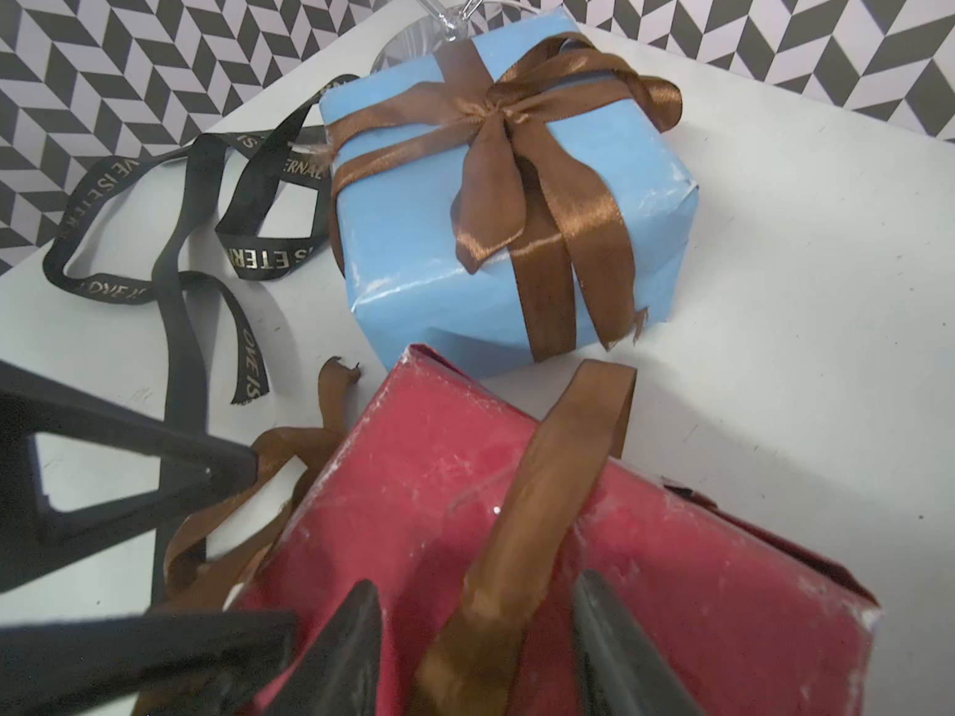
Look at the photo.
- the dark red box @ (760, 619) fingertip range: 2.4 inches.
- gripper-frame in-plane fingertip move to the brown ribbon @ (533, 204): 1.2 inches right, then 2.6 inches up.
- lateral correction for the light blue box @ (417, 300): Left.
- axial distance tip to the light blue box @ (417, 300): 3.6 inches.
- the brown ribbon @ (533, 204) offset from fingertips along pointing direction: 4.2 inches.
